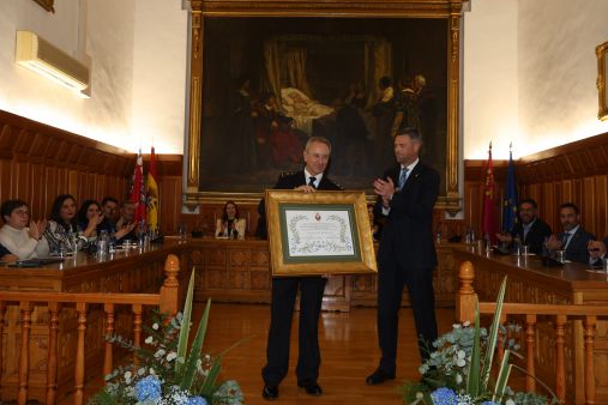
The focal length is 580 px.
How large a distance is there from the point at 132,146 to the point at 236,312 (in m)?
3.71

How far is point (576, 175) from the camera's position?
281 inches

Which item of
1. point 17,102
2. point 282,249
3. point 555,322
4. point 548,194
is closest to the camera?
point 555,322

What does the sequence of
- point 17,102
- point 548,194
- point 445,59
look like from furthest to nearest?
point 445,59 → point 548,194 → point 17,102

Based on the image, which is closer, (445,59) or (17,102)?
(17,102)

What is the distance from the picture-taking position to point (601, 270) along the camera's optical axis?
172 inches

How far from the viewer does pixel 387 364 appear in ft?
14.0

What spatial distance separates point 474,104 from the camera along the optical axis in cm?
951

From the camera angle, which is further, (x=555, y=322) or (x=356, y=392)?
(x=356, y=392)

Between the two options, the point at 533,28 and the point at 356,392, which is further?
the point at 533,28

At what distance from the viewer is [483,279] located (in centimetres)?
667

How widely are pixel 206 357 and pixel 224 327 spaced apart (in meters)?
4.39

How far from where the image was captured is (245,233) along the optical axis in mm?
9310

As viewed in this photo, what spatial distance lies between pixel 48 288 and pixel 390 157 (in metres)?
6.48

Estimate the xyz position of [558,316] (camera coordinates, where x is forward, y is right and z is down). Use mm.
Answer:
(2954, 1281, 576)

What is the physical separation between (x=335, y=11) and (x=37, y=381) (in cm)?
744

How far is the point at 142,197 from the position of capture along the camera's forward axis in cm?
849

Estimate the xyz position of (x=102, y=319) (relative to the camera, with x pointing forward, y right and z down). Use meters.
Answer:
(4.74, -1.62, 0.94)

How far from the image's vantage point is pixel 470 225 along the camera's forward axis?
9.42 metres

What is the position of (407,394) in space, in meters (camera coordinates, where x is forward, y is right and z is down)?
(2.03, 0.35, 0.66)

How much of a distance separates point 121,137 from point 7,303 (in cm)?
565

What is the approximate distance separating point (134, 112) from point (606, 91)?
275 inches

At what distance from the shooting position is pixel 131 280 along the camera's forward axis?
559 cm
